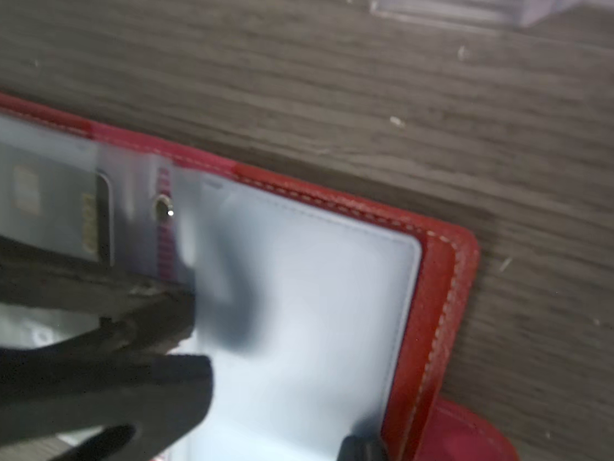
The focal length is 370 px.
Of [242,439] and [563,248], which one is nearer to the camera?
[563,248]

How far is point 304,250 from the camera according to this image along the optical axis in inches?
3.37

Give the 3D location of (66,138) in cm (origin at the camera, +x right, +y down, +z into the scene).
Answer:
(-6.0, -2.2, 10.7)

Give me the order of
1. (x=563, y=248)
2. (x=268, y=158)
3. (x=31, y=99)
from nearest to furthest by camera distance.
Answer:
(x=563, y=248) < (x=268, y=158) < (x=31, y=99)

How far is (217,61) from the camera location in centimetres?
9.0

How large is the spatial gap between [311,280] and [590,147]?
0.205 ft

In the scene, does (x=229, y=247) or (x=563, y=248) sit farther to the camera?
(x=229, y=247)

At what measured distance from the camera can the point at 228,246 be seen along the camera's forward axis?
3.69 inches

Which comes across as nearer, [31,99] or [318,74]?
[318,74]

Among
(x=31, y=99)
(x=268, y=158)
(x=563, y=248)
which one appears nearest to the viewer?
(x=563, y=248)

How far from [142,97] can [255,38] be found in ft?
0.115

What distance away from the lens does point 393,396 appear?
0.276 feet

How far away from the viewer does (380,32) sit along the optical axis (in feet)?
0.240

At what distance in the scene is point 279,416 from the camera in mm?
98

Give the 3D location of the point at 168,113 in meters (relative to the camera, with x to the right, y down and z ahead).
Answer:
(-0.033, -0.027, 0.100)

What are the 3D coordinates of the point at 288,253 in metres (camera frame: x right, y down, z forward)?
(-0.004, 0.005, 0.087)

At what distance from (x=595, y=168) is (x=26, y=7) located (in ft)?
0.461

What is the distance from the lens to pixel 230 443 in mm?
107

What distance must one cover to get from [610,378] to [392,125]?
6.8 cm

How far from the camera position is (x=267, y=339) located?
9.5cm

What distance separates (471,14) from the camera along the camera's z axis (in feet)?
0.215

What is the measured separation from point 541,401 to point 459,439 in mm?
21

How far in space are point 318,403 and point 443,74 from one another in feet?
0.251
